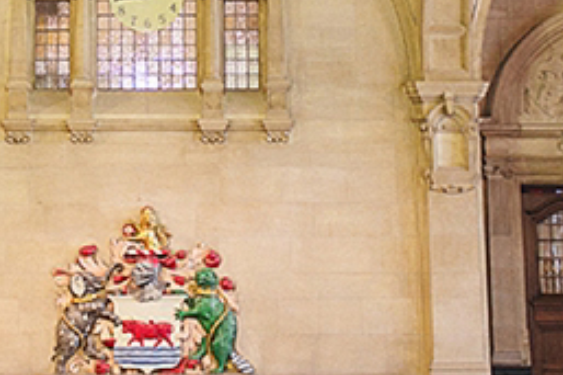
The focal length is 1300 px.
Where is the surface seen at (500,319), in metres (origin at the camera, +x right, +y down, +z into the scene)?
(2.08, 1.25, 12.85)

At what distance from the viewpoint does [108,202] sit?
35.3 feet

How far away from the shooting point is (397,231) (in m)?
11.0

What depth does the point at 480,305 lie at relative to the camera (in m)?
10.8

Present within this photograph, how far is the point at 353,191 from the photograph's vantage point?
36.0ft

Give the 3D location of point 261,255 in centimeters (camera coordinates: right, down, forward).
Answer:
(-17, 56, 1082)

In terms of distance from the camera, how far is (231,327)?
1062 cm

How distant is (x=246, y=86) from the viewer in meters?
11.1

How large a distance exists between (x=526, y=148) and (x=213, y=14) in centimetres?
389

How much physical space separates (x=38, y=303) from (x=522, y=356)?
482cm

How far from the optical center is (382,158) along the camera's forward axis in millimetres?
11037

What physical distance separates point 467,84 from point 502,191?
8.14ft

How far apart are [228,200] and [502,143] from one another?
11.5 ft

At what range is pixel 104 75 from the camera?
36.0 feet

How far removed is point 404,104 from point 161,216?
2.26m

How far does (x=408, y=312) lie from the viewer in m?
10.9

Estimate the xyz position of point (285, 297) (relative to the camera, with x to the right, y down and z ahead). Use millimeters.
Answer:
(31, 893, 10819)

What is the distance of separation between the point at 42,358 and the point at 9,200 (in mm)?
1313
